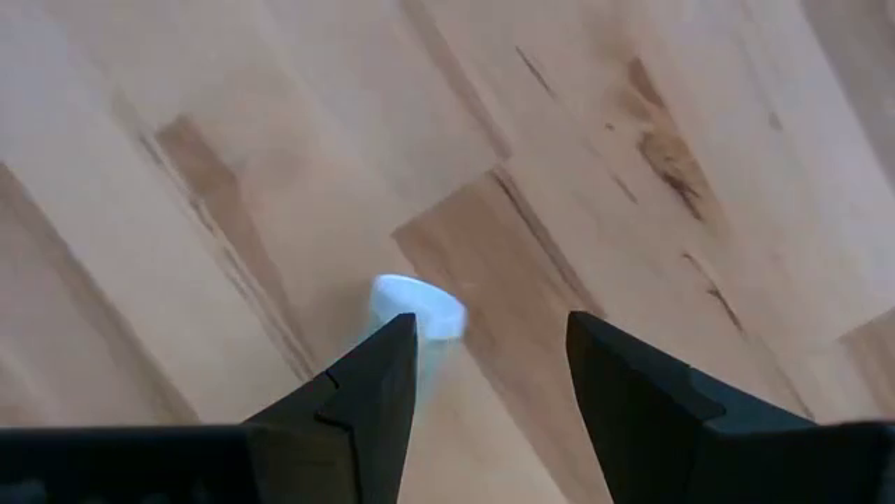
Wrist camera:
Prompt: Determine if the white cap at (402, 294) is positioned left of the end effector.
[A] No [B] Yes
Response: B

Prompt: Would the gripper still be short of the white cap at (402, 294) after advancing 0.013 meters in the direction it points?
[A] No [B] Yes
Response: B

